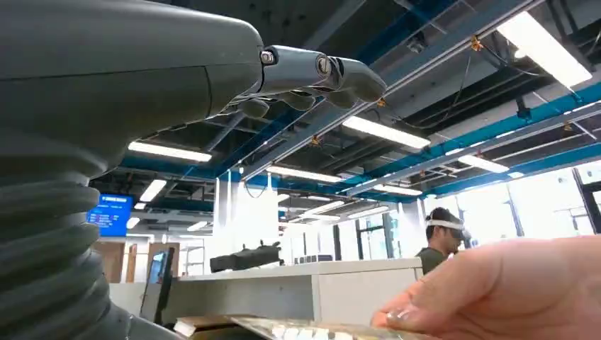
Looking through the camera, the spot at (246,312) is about 101.9 cm away.
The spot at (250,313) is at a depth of 99.9 cm.
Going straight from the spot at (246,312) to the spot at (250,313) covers 2.6 cm.
